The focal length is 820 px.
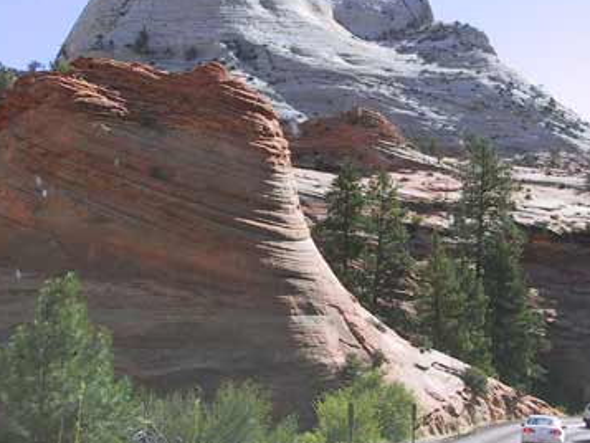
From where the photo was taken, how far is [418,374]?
39.6 meters

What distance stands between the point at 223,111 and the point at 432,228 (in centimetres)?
3644

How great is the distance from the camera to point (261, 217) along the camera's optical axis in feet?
117

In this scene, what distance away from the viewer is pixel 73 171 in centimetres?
3475

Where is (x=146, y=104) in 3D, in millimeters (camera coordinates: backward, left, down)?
(-37114, 6650, -5232)

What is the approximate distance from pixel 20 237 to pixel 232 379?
10.4m

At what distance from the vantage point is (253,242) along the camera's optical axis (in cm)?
3468

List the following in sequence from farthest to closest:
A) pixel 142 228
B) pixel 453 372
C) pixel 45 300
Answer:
pixel 453 372
pixel 142 228
pixel 45 300

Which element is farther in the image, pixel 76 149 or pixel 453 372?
pixel 453 372

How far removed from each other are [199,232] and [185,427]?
606 inches

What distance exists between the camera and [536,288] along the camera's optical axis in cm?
7147

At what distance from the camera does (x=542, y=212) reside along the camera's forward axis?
75659mm

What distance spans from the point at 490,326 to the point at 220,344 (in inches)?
1321

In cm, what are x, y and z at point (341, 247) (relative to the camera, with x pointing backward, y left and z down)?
(-5550, -313, 171)

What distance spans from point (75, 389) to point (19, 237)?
56.4ft

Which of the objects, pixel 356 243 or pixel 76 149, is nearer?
pixel 76 149

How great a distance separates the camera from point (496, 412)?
160ft

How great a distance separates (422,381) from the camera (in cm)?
3918

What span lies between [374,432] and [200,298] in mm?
9061

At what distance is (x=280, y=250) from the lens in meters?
35.2

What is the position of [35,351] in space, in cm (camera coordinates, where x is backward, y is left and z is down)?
(-1808, 549, 273)

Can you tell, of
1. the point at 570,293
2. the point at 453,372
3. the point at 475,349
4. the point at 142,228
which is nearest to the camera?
the point at 142,228

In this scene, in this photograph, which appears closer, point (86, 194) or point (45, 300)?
point (45, 300)
